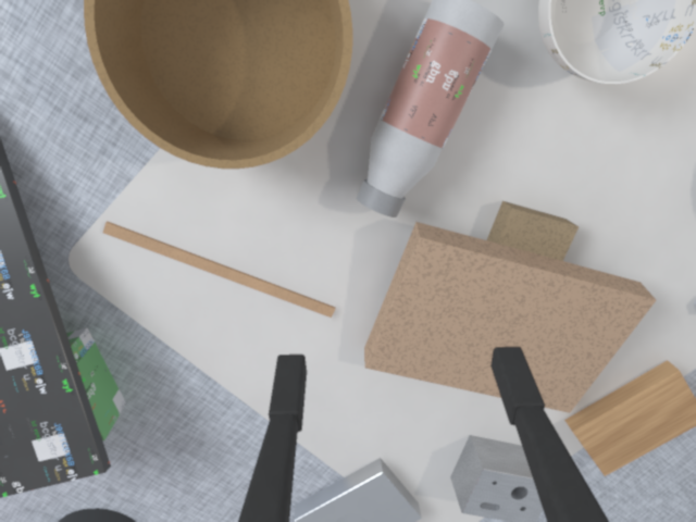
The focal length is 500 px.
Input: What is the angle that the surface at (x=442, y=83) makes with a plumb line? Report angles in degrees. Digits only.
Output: 88
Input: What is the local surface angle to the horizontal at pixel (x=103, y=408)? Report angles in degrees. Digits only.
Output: 90
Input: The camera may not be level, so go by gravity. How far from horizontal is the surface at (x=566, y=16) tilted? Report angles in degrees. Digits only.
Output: 0
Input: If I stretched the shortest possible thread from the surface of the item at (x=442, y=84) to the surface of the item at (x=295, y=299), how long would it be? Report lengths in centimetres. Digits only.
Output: 8.9
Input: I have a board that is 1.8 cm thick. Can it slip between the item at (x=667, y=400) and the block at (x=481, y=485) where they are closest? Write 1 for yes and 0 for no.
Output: 1
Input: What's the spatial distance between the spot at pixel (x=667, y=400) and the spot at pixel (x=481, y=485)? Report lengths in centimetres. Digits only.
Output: 16.9
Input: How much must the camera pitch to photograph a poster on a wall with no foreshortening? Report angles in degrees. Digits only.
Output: 68
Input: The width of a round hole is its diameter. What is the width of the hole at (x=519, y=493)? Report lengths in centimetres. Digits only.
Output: 1.4
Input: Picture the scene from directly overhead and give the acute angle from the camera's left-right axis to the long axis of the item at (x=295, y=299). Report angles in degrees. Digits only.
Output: 24
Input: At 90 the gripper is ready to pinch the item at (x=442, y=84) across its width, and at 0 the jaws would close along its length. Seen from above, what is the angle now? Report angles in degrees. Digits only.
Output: 64
